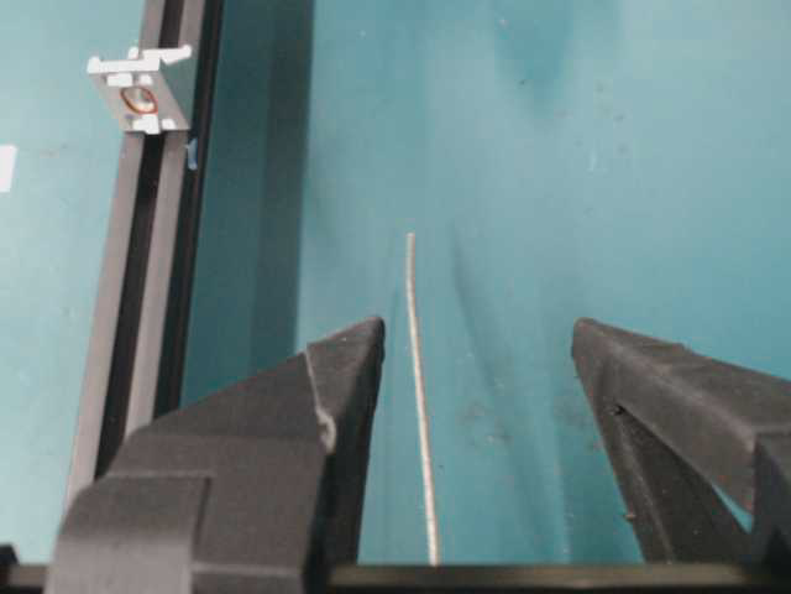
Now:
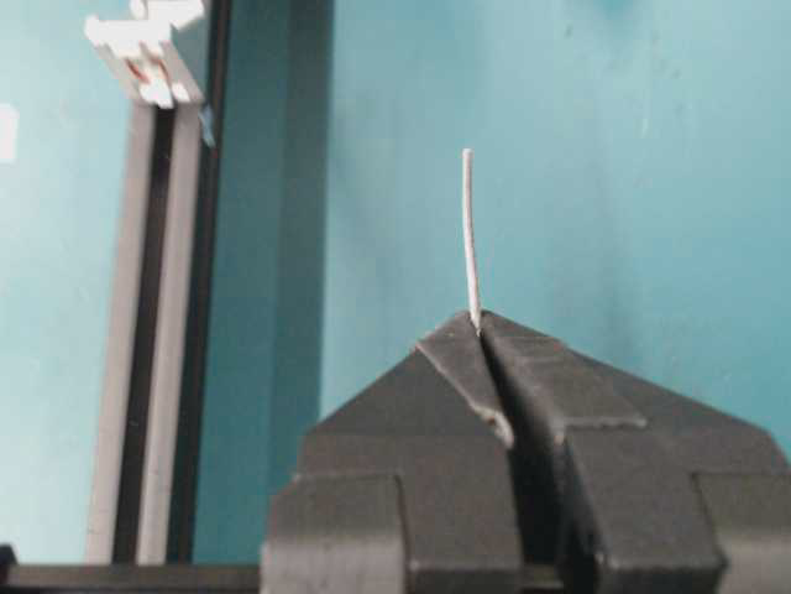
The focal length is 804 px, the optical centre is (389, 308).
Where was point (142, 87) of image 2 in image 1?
[133, 116]
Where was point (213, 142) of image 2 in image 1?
[197, 168]
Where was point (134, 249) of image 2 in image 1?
[119, 260]
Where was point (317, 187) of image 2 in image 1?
[291, 216]
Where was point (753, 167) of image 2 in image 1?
[690, 202]
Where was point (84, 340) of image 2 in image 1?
[70, 353]
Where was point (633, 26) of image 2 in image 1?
[581, 78]
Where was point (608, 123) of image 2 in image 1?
[559, 162]
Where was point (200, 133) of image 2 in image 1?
[186, 159]
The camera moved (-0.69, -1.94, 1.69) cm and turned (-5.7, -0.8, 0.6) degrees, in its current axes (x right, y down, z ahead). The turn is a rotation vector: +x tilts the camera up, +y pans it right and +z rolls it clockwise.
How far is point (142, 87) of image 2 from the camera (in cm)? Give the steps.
In image 1: (133, 116)
Lens distortion: small
Corrected for the turn = (133, 116) rotated by (5.7, 0.8, -0.6) degrees = (136, 33)
Disparity in y = 33 − 87 = -54 px
Pixels from centre = 33 − 308 = -275 px
Depth = (focal length × move down − pixels from centre × move ahead) ÷ disparity = (804 × (-1.94) − (-275) × 1.69) ÷ (-54) = (-1559.76 − (-464.75)) ÷ (-54) = -1095.01 ÷ (-54) = 20.3 cm
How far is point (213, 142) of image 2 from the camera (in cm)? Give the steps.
In image 1: (197, 168)
Lens distortion: small
Corrected for the turn = (197, 168) rotated by (5.7, 0.8, -0.6) degrees = (203, 86)
Disparity in y = 86 − 142 = -56 px
Pixels from centre = 86 − 308 = -222 px
Depth = (focal length × move down − pixels from centre × move ahead) ÷ disparity = (804 × (-1.94) − (-222) × 1.69) ÷ (-56) = (-1559.76 − (-375.18)) ÷ (-56) = -1184.58 ÷ (-56) = 21.2 cm
